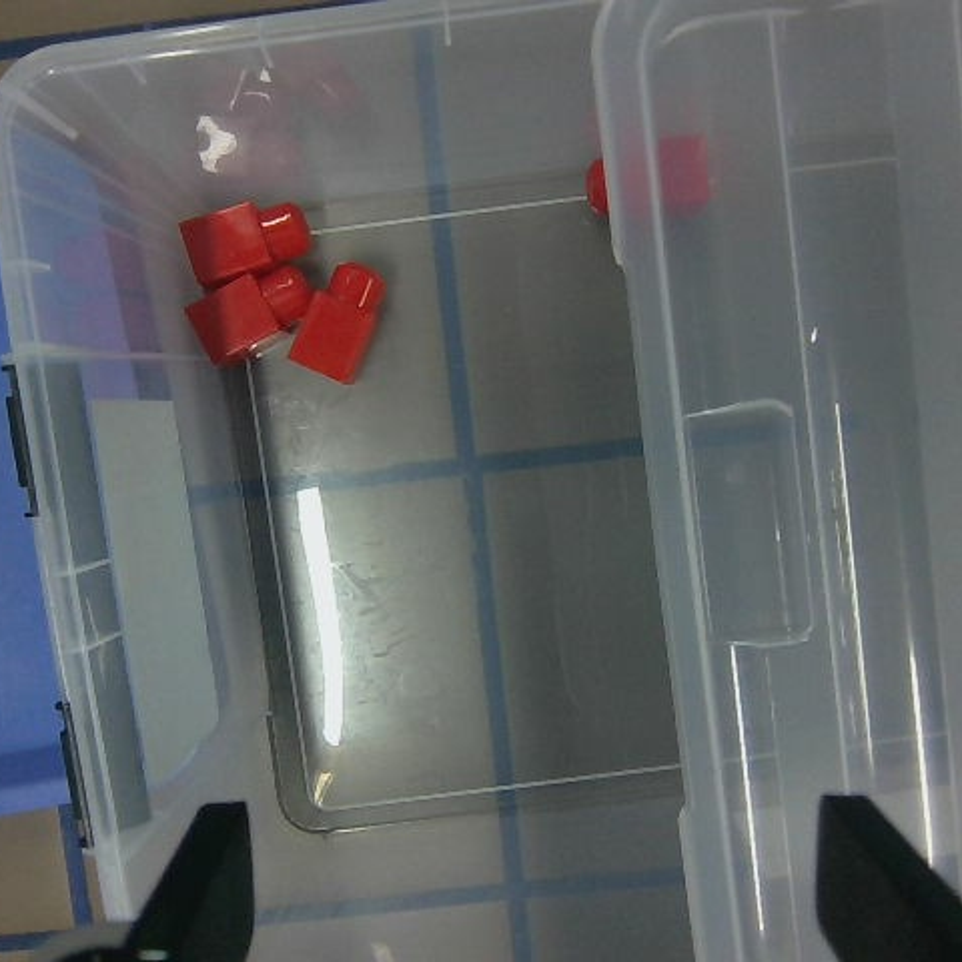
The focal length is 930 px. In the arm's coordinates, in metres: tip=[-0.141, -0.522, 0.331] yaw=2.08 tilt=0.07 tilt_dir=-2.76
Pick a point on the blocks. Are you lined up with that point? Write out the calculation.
Blocks: pixel (269, 293)
Going straight down, the gripper lands at: (479, 565)
Error right in the image ≈ -0.101 m
Error up in the image ≈ 0.140 m
Image right, in the arm's axes = (cos(yaw), sin(yaw)) = (cos(2.08), sin(2.08)) = (-0.487, 0.873)
Image up, in the arm's axes = (-sin(yaw), cos(yaw)) = (-0.873, -0.487)
Move = error right * image right + error up * image up = -0.101 * (-0.487, 0.873) + 0.140 * (-0.873, -0.487) = (-0.073, -0.156) m
Target = tip + move = (-0.141, -0.522) + (-0.073, -0.156) = (-0.214, -0.678) m
Length of the move = sqrt((-0.073)^2 + (-0.156)^2) = 0.172 m
Lined up (within 0.02 m)? 0.172 >= 0.02, so no
